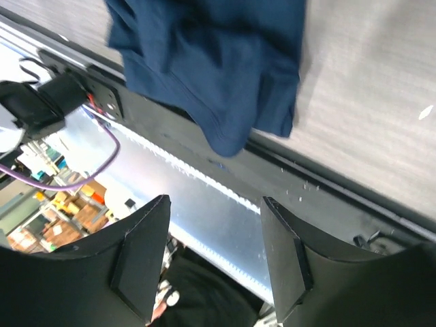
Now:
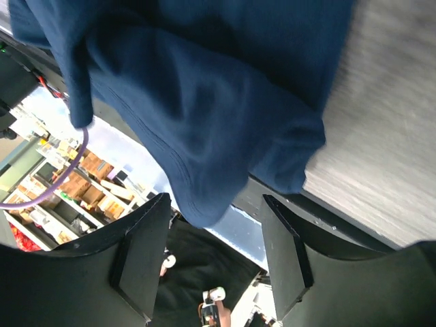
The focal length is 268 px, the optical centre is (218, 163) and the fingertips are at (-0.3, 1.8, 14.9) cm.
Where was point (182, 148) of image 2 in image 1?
[214, 103]
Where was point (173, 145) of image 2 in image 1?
[208, 103]
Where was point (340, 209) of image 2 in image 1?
[316, 159]
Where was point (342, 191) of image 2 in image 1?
[317, 140]
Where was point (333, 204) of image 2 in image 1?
[313, 156]
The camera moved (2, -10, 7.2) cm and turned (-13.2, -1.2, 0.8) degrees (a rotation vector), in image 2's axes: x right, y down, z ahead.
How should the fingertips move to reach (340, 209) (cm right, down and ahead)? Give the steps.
In image 1: (316, 159)
Lens distortion: small
With the camera's turn undone = (316, 159) rotated by (13.2, 1.2, -0.8) degrees = (325, 94)
Disparity in y = 94 - 209 = -115 px
Pixels from centre = 94 - 163 = -69 px
Depth = (focal length * move down - pixels from centre * move ahead) / disparity = (268 * (-10) - (-69) * 7.2) / (-115) = (-2680 - (-496.8)) / (-115) = -2183.2 / (-115) = 19.0 cm
Right of the camera = (x - centre x) * depth / focal length = (340 - 218) * 19.0 / 268 = 8.6 cm
Down from the camera = (y - centre y) * depth / focal length = (209 - 163) * 19.0 / 268 = 3.3 cm
Offset = (right, down, depth) - fingertips = (8.6, 3.3, 19.0) - (-0.3, 1.8, 14.9) = (8.9, 1.5, 4.1) cm
Between the fingers? no
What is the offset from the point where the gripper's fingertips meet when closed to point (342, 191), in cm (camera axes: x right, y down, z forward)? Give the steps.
In image 1: (317, 140)
Lens distortion: small
With the camera's turn undone = (317, 140) rotated by (13.2, 1.2, -0.8) degrees = (328, 73)
Disparity in y = 73 - 191 = -118 px
Pixels from centre = 73 - 163 = -90 px
Depth = (focal length * move down - pixels from centre * move ahead) / disparity = (268 * (-10) - (-90) * 7.2) / (-118) = (-2680 - (-648)) / (-118) = -2032 / (-118) = 17.2 cm
Right of the camera = (x - centre x) * depth / focal length = (342 - 218) * 17.2 / 268 = 8.0 cm
Down from the camera = (y - centre y) * depth / focal length = (191 - 163) * 17.2 / 268 = 1.8 cm
Offset = (right, down, depth) - fingertips = (8.0, 1.8, 17.2) - (-0.3, 1.8, 14.9) = (8.3, 0.0, 2.3) cm
Between the fingers? no
